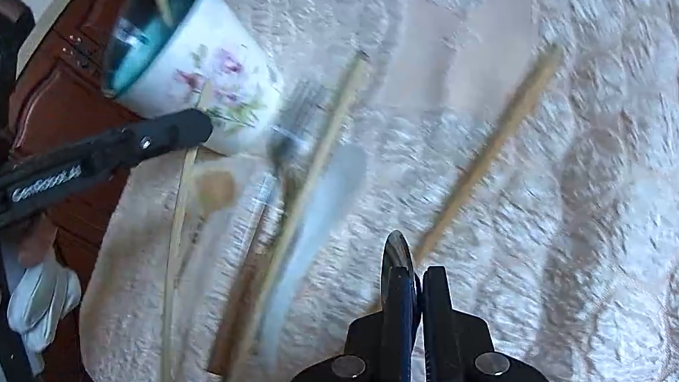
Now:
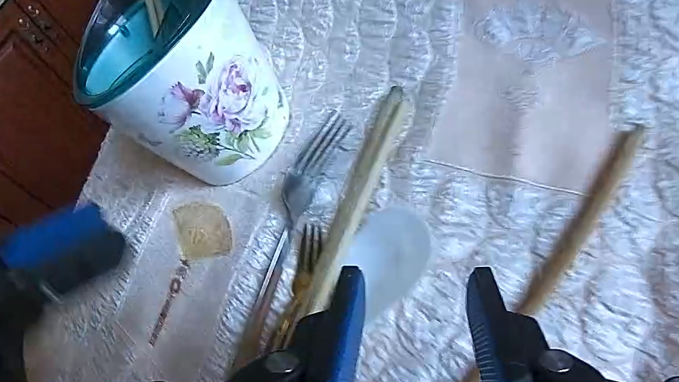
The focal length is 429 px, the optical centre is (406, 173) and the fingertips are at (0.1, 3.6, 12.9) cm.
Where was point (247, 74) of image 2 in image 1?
[237, 57]
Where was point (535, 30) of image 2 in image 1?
out of view
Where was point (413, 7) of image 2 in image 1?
out of view
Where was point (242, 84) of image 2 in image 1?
[234, 66]
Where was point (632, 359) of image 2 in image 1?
[541, 255]
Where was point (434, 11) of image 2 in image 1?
out of view
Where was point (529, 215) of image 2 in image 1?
[456, 136]
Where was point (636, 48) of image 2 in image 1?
out of view
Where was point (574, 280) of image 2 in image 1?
[489, 185]
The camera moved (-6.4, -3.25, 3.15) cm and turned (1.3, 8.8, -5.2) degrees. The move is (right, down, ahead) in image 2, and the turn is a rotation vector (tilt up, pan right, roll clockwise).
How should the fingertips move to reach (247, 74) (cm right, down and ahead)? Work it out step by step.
Match in image 1: (237, 57)
Lens distortion: too large to triangulate
Estimated depth ≈ 23.8 cm
Right of the camera ≈ -9.4 cm
Down from the camera ≈ -5.9 cm
From the fingertips = (right, down, depth) − fingertips = (-9.4, -5.9, 23.8) − (0.1, 3.6, 12.9) = (-9.5, -9.5, 10.9) cm
Between the fingers? no
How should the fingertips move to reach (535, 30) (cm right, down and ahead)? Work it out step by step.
Match in image 1: out of view, so can't triangulate
Estimated depth ≈ 23.1 cm
Right of the camera ≈ 7.5 cm
Down from the camera ≈ -8.3 cm
From the fingertips = (right, down, depth) − fingertips = (7.5, -8.3, 23.1) − (0.1, 3.6, 12.9) = (7.4, -11.9, 10.2) cm
Between the fingers? no
